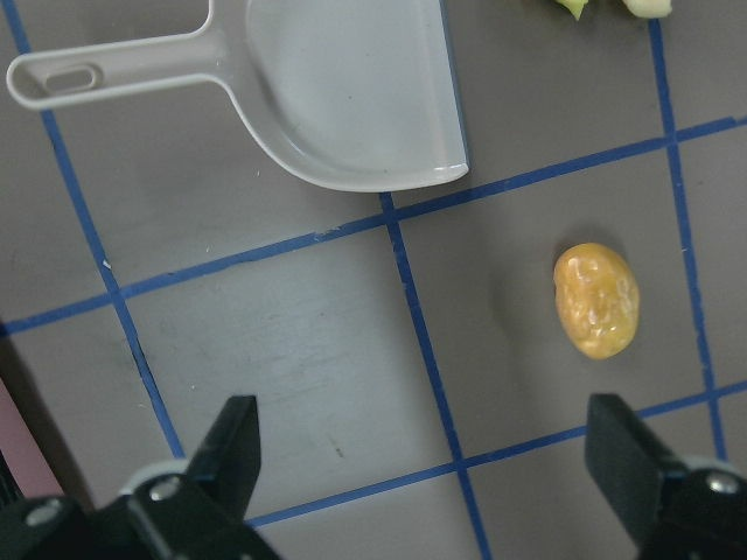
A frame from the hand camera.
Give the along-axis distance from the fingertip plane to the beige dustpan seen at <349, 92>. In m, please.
0.301

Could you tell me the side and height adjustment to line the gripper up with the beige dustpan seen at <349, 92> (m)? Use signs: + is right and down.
-0.045, -0.125

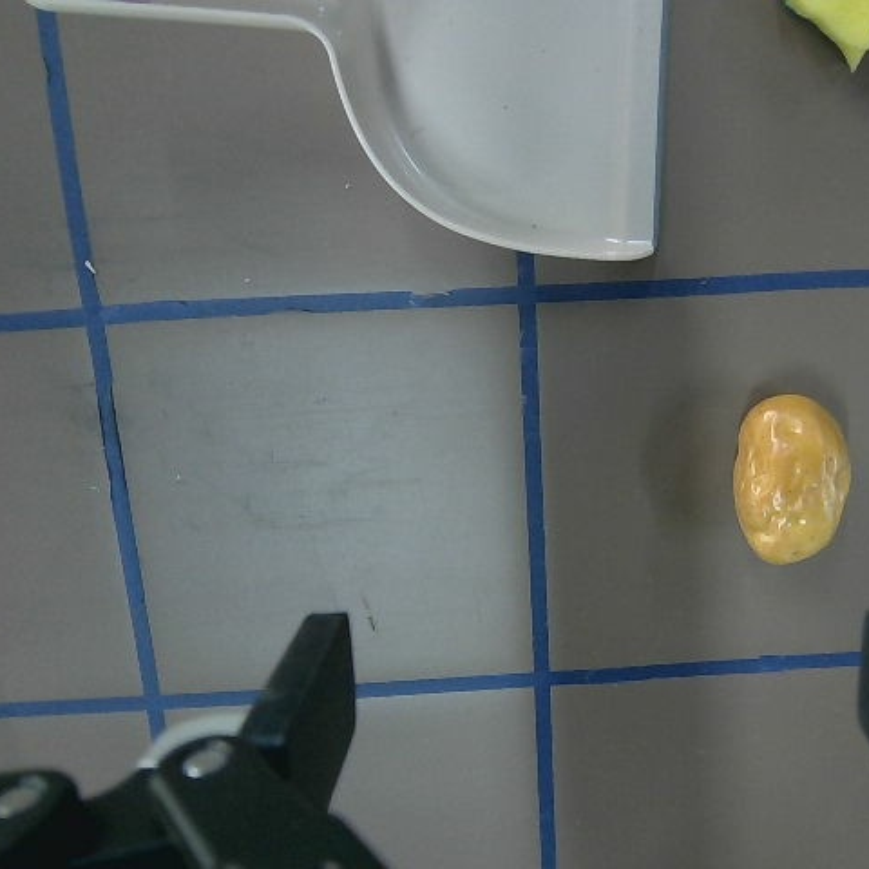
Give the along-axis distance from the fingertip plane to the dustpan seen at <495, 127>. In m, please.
0.326

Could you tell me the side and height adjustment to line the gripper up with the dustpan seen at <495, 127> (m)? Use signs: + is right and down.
-0.046, -0.136

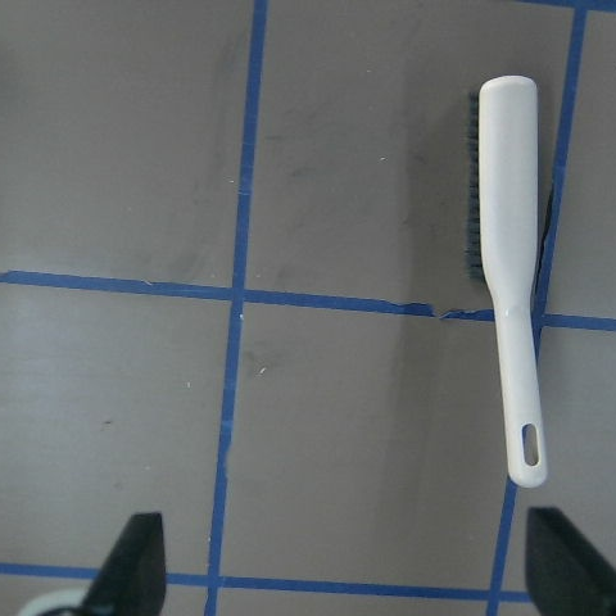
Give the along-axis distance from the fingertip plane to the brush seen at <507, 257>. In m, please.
0.260

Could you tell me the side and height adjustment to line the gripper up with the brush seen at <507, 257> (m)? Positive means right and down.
0.130, -0.068

